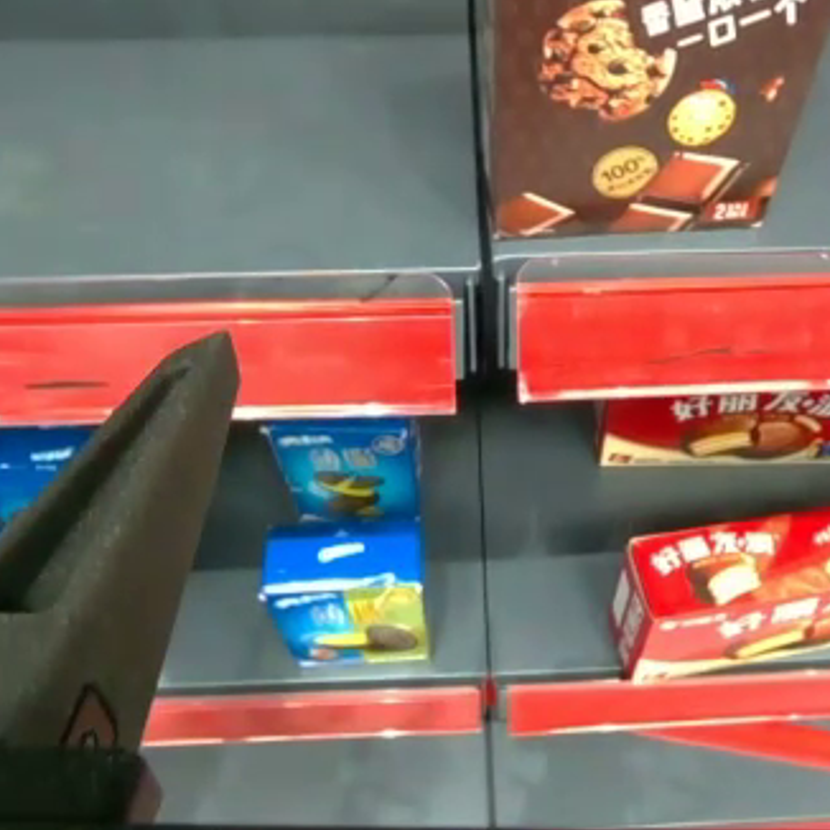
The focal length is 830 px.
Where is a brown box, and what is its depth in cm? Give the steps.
Location: (650, 29)
Edge pixels: (482, 84), (808, 84)
Size in the image = 808 - 482 = 326 px
Physical size ≈ 8.8 cm
Depth = focal length * physical size / size in the image = 830 * 8.8 / 326 = 22.4 cm
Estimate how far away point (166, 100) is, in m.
0.316
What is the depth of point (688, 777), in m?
0.765
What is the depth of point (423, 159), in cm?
29.3
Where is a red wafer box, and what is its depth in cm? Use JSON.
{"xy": [787, 584], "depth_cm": 50.3}
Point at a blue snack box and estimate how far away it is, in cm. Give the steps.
Location: (339, 591)
Edge pixels: (260, 598), (421, 589)
Size in the image = sqrt((421 - 260)^2 + (598 - 589)^2) = 161 px
Physical size ≈ 9.5 cm
Depth = focal length * physical size / size in the image = 830 * 9.5 / 161 = 49.0 cm
